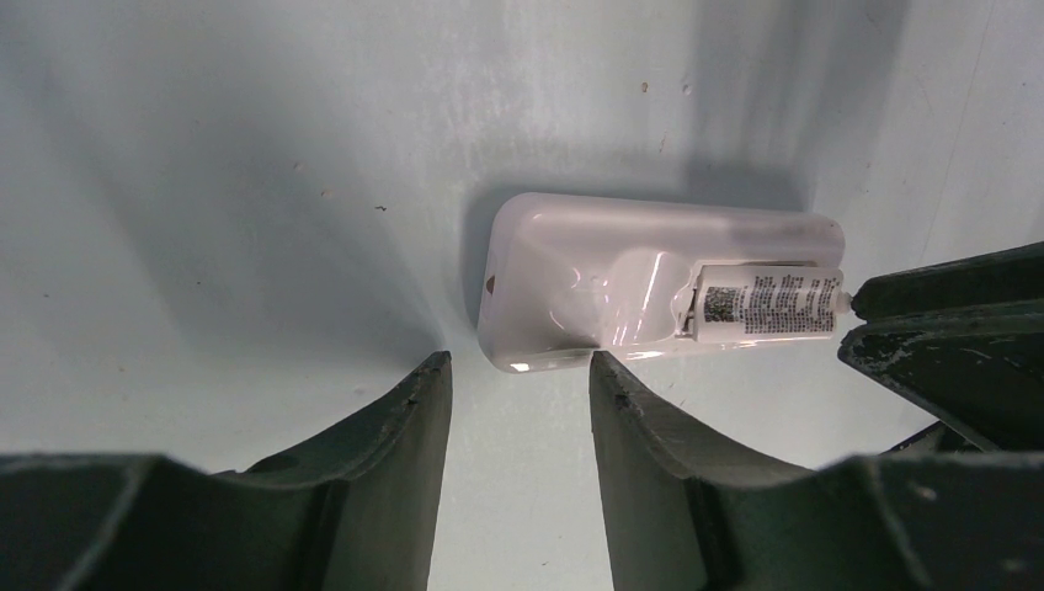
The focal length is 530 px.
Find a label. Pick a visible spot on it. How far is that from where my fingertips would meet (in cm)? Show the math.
Where the fingertips would meet: pixel (520, 364), depth ≈ 14.9 cm
Label: pixel (758, 302), depth ≈ 16.2 cm
Forward = object depth − fingertip depth = 16.2 − 14.9 = 1.3 cm
Right of the fingertips ≈ 7.3 cm
Down from the fingertips ≈ -1.7 cm
Straight-line distance = √(forward² + right² + down²) = √(1.3² + 7.3² + (-1.7)²) = 7.6 cm
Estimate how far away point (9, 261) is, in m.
0.10
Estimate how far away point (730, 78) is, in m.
0.16
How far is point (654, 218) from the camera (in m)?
0.14
